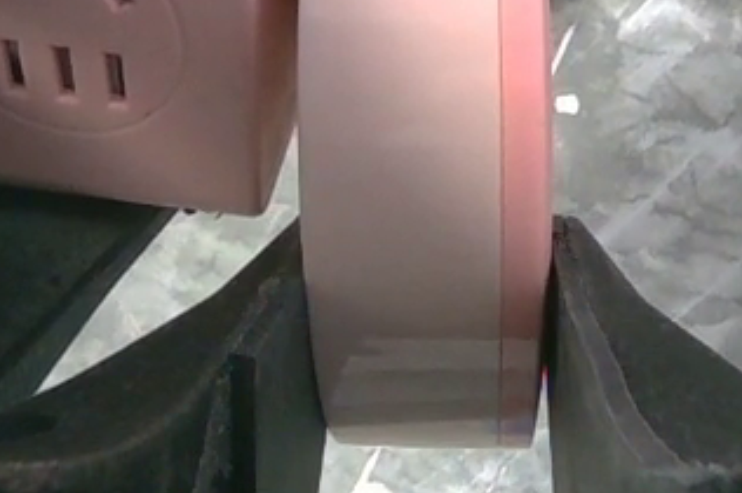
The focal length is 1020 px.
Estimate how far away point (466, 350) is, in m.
0.119
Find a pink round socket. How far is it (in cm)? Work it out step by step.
Position in the image: (426, 184)
Edge pixels: (299, 113), (550, 113)
Size in the image = 550 − 299 = 251 px
Physical size ≈ 2.8 cm
Distance = focal length × physical size / size in the image = 1020 × 2.8 / 251 = 11.4 cm
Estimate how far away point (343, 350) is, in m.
0.120
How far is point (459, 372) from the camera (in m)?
0.121
